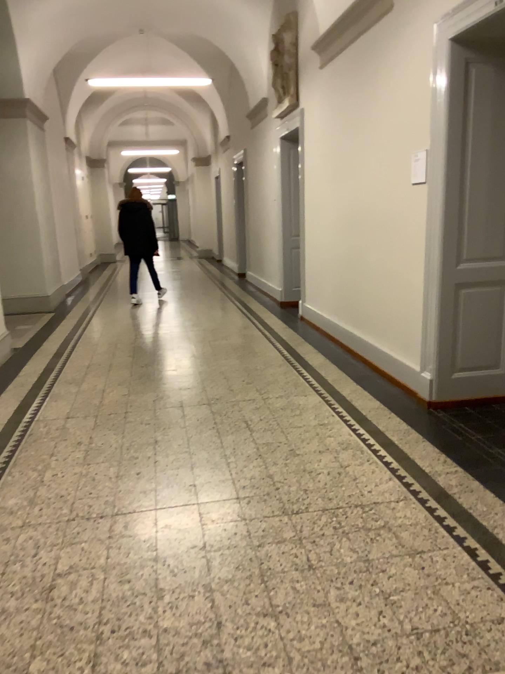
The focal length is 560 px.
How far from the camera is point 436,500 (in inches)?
103

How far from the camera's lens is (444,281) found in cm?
367

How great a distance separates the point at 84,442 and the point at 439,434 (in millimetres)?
2192

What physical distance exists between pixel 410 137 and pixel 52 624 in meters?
3.48

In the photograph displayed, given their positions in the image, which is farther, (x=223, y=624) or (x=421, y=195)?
(x=421, y=195)

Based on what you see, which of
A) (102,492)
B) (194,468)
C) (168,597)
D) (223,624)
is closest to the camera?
(223,624)

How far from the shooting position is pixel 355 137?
4.80 meters

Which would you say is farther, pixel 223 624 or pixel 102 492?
pixel 102 492

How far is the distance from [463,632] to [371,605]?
30 centimetres

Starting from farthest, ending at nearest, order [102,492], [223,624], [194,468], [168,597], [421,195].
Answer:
1. [421,195]
2. [194,468]
3. [102,492]
4. [168,597]
5. [223,624]

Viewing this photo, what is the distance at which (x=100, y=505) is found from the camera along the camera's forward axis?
2701 millimetres

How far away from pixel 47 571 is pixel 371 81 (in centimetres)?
409

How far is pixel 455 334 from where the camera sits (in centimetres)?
375

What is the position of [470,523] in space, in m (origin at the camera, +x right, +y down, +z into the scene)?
(0.95, 0.84, 2.41)

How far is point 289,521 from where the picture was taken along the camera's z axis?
2.51 meters

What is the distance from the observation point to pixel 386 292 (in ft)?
14.7

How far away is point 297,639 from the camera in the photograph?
71.3 inches

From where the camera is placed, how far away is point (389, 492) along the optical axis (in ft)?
8.94

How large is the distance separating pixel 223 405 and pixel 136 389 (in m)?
0.86

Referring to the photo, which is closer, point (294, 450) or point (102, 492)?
point (102, 492)

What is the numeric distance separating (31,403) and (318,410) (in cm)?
218

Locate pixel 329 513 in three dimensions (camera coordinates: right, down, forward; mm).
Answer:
(356, 845, 2559)

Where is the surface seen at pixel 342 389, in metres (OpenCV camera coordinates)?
(0.70, 0.47, 4.31)
